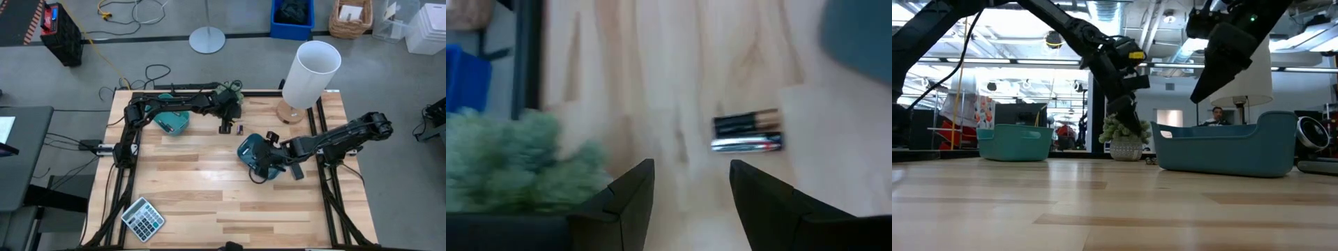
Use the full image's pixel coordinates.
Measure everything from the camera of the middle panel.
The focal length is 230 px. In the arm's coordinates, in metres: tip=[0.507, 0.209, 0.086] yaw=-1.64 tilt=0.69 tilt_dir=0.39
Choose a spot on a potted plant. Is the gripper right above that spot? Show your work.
Potted plant: at (502, 160)
Where the gripper would land: (716, 174)
Error right in the image ≈ -0.120 m
Error up in the image ≈ 0.007 m
Image right, in the arm's axes = (cos(yaw), sin(yaw)) = (cos(-1.64), sin(-1.64)) = (-0.069, -0.998)
Image up, in the arm's axes = (-sin(yaw), cos(yaw)) = (0.998, -0.069)
Move = error right × image right + error up × image up = -0.120 × (-0.069, -0.998) + 0.007 × (0.998, -0.069) = (0.015, 0.119) m
Goal = tip + move = (0.507, 0.209) + (0.015, 0.119) = (0.522, 0.328) m
Length of the move = √(0.015² + 0.119²) = 0.120 m
Lined up (within 0.02 m)? 0.120 ≥ 0.02, so no
